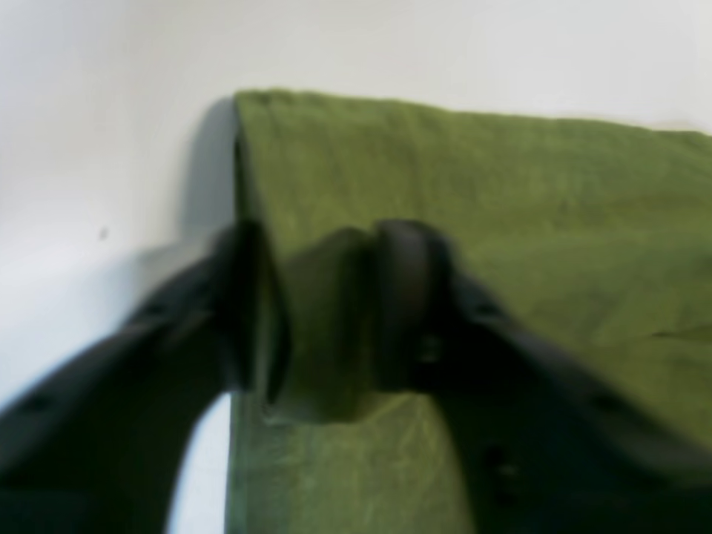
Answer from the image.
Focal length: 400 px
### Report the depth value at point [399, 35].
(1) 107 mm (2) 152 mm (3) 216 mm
(2) 152 mm

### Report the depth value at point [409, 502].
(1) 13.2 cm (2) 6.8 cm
(1) 13.2 cm

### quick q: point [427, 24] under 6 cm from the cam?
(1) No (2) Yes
(1) No

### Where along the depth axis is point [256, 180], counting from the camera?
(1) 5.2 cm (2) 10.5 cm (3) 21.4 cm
(2) 10.5 cm

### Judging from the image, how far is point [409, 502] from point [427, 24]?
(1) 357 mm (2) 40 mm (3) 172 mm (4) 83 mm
(3) 172 mm

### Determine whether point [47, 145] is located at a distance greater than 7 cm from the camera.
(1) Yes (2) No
(1) Yes

